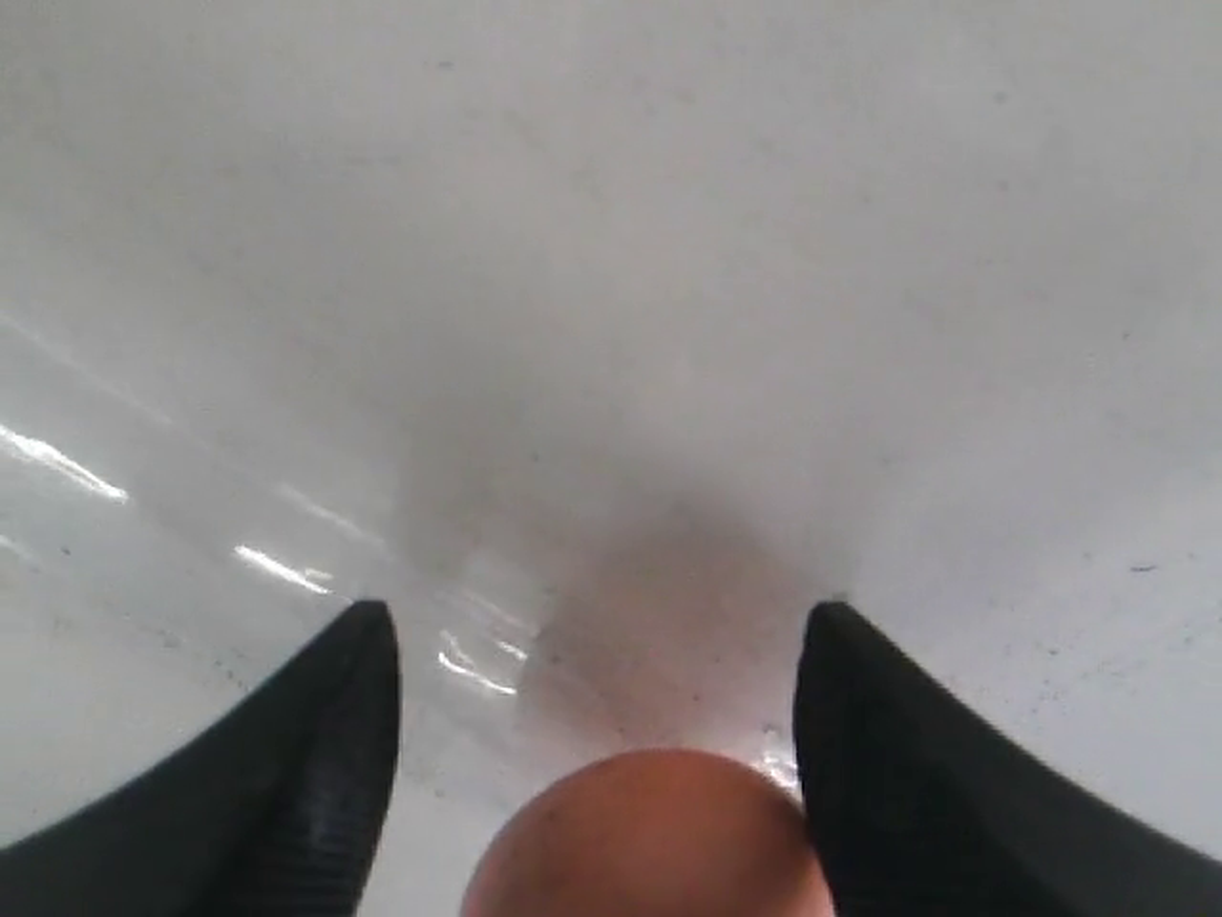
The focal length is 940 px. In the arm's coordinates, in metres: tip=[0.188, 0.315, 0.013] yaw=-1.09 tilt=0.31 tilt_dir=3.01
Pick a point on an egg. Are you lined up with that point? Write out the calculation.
Egg: pixel (650, 841)
Where the gripper would land: (617, 612)
Offset right in the picture ≈ 0.008 m
Offset up in the picture ≈ -0.006 m
Picture right, in the arm's axes = (cos(yaw), sin(yaw)) = (cos(-1.09), sin(-1.09)) = (0.462, -0.887)
Picture up, in the arm's axes = (-sin(yaw), cos(yaw)) = (0.887, 0.462)
Move = offset right * picture right + offset up * picture up = 0.008 * (0.462, -0.887) + (-0.006) * (0.887, 0.462) = (-0.002, -0.010) m
New position = tip + move = (0.188, 0.315) + (-0.002, -0.010) = (0.186, 0.305) m
Length of the move = sqrt((-0.002)^2 + (-0.010)^2) = 0.010 m
Lined up (within 0.02 m)? 0.010 < 0.02, so yes
